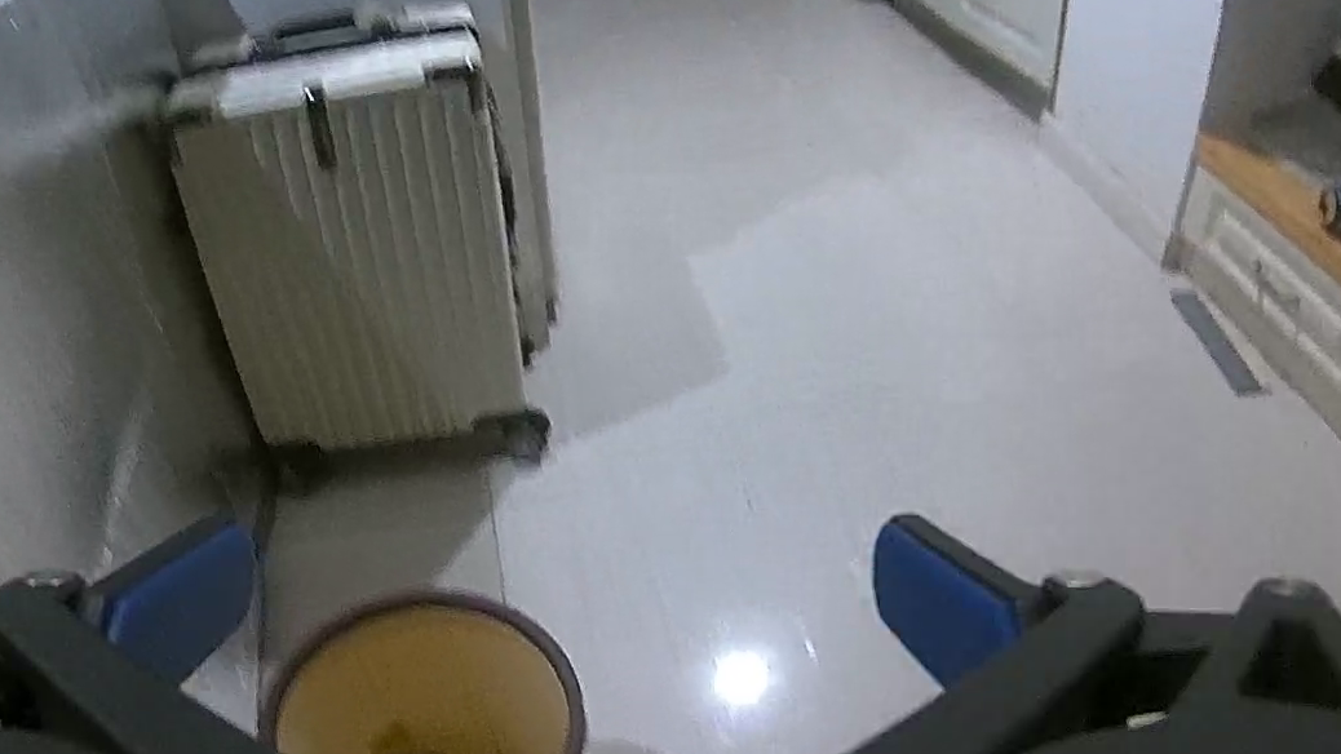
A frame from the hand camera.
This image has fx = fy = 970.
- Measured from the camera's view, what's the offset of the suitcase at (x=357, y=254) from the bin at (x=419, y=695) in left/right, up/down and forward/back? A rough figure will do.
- Left 9 cm, up 39 cm and forward 23 cm
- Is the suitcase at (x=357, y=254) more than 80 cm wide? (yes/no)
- No
